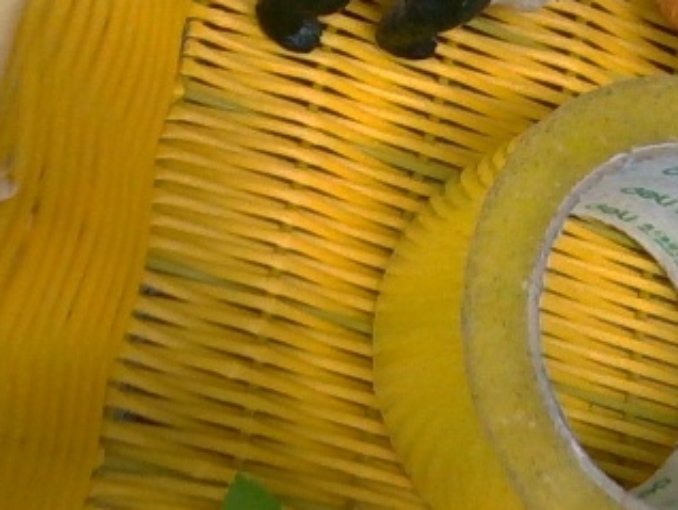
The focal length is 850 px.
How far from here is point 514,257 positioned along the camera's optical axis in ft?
0.563

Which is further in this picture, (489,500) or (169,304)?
(169,304)

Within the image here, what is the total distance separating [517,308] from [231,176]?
7.9 centimetres

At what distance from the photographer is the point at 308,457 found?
0.199 m

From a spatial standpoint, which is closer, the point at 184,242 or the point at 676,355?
the point at 184,242

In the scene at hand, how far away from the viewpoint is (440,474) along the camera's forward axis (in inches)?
7.39

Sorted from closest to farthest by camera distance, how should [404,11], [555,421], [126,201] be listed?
[555,421] < [126,201] < [404,11]

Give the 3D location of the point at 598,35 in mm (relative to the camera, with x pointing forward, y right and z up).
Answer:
(251, 72, 61)

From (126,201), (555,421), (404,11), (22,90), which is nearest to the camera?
(22,90)

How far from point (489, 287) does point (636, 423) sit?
0.089 m

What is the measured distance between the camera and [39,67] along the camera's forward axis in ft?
0.485

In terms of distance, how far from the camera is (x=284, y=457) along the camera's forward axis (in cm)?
19.6

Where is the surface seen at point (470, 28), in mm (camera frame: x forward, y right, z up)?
(242, 35, 61)

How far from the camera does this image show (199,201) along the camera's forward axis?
205 mm

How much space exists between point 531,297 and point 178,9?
4.24 inches

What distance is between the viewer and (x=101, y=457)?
7.08 inches

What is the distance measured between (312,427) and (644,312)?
99 mm

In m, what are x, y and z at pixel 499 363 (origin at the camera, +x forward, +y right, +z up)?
(0.165, 0.030, -0.021)

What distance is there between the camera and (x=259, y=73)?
0.717ft

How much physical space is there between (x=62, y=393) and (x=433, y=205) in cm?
9.7

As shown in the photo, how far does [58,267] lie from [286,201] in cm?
6.8

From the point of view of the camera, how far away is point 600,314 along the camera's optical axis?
0.766 feet

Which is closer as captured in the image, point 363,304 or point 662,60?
point 363,304
